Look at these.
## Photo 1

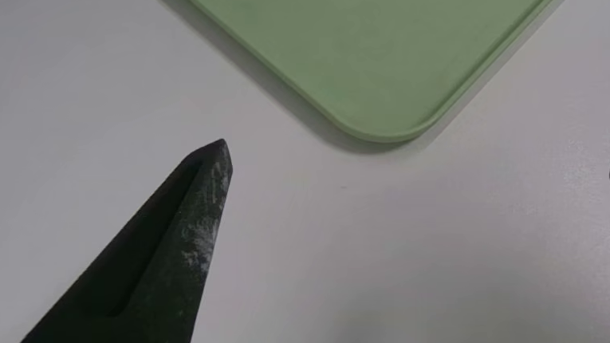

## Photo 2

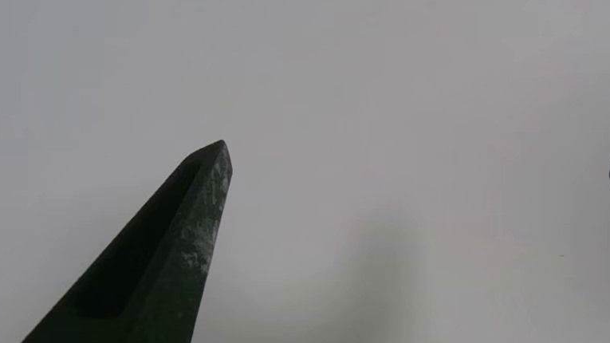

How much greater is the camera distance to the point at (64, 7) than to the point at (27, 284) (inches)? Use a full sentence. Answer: The point at (64, 7) sits deeper in the scene than the point at (27, 284), by 2.5 inches.
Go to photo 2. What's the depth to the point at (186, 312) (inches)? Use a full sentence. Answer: The estimated depth of the point at (186, 312) from the camera is 3.8 inches.
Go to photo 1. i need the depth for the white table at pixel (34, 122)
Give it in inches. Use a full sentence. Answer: Seen from the camera, the white table at pixel (34, 122) lies at a depth of 10.0 inches.
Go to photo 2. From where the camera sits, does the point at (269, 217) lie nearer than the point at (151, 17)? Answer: yep
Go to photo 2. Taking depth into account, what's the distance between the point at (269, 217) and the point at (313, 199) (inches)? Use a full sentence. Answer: A straight line from the point at (269, 217) to the point at (313, 199) would be 0.9 inches long.
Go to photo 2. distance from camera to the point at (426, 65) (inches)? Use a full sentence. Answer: The point at (426, 65) sits 10.4 inches from the camera.
